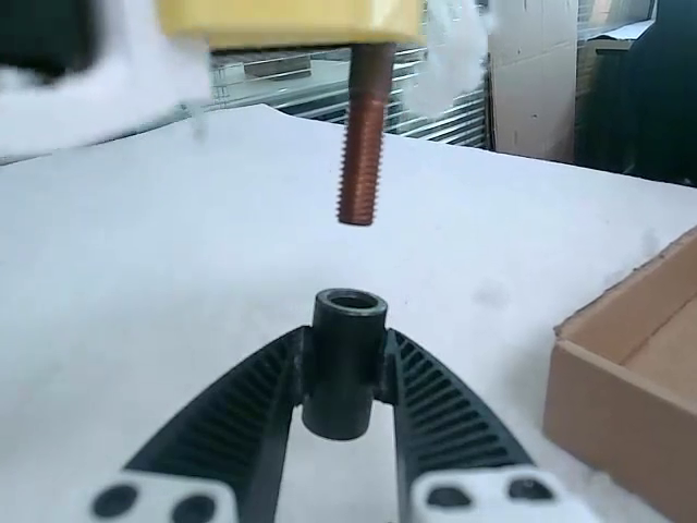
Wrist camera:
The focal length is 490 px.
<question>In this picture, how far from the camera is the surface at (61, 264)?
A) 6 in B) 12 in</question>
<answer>B)</answer>
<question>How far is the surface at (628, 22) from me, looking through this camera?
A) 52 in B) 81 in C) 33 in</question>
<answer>A)</answer>
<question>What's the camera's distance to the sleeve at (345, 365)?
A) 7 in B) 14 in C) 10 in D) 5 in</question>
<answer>D)</answer>
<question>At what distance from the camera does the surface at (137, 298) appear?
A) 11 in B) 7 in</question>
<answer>A)</answer>
